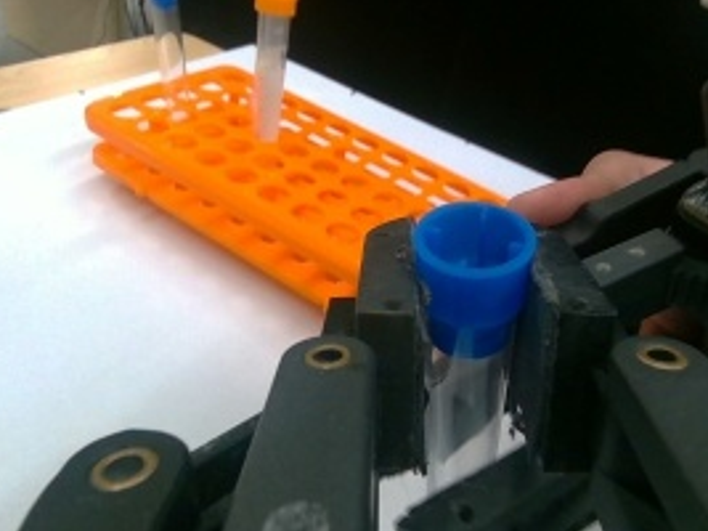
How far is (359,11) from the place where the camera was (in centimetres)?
117.0

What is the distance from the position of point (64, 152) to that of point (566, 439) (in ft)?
1.268

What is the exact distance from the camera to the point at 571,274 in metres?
0.085

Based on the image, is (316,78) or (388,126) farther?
(316,78)

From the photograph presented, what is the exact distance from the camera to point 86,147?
39.3 cm

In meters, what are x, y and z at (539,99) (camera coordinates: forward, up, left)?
(1.003, 0.297, -0.334)

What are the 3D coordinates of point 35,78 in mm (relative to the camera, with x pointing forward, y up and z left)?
(495, 155, 262)

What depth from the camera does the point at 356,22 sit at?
1.184m

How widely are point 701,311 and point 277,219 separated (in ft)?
0.668

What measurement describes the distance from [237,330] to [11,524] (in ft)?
0.391

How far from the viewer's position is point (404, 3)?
3.600 ft

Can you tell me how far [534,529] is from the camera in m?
0.101

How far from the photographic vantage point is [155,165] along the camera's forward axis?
1.070 feet

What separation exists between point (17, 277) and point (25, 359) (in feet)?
0.180

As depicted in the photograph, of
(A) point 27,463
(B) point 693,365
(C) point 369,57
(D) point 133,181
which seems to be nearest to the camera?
(B) point 693,365

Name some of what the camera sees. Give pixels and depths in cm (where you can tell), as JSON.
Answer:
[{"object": "tube", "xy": [468, 341]}, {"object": "orange rack", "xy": [293, 187], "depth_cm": 31.4}]

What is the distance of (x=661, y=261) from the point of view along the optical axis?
0.422ft

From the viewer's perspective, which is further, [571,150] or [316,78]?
[571,150]
